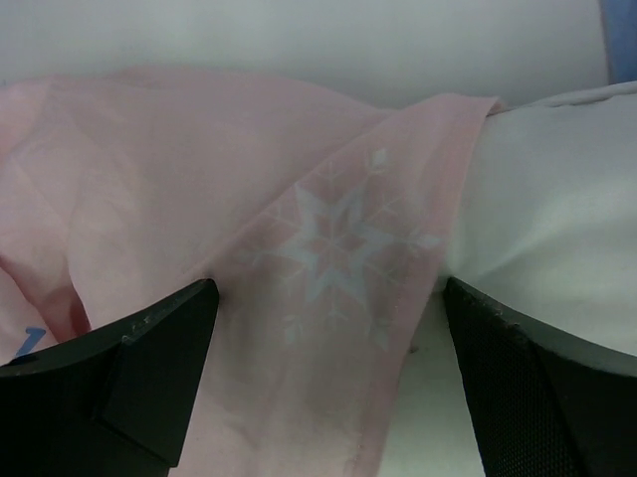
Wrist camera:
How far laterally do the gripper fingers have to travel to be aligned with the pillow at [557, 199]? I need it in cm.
About 7.9 cm right, I think.
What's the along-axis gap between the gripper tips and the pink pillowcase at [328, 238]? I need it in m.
The pink pillowcase at [328, 238] is 0.014 m ahead.
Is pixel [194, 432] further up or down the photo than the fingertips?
Pixel [194, 432] is further down in the photo.
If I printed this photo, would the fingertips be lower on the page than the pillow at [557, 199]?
Yes.
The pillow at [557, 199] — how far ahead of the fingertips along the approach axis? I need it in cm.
The pillow at [557, 199] is 1.5 cm ahead.
